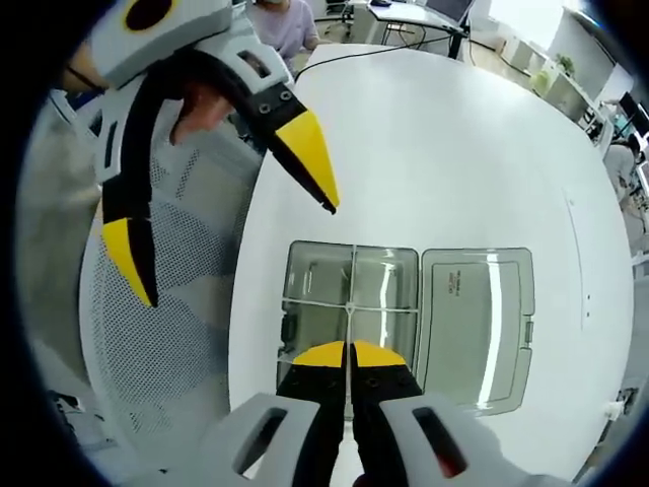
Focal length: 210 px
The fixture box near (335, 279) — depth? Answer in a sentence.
The fixture box near (335, 279) sits 223 mm from the camera.

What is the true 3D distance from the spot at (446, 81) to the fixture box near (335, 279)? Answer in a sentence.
distance from the spot at (446, 81) to the fixture box near (335, 279) is roughly 505 mm

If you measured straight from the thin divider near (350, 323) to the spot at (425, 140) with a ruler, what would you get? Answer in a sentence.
The distance of the thin divider near (350, 323) from the spot at (425, 140) is about 276 mm.

